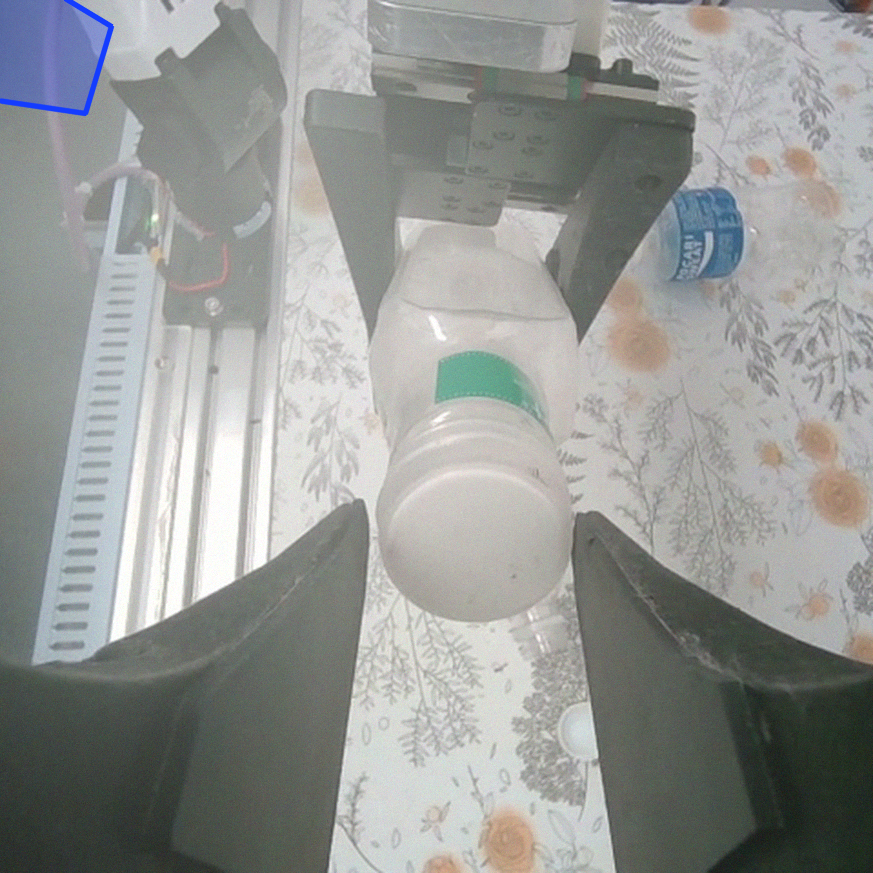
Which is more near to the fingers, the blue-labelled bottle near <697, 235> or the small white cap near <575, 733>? the small white cap
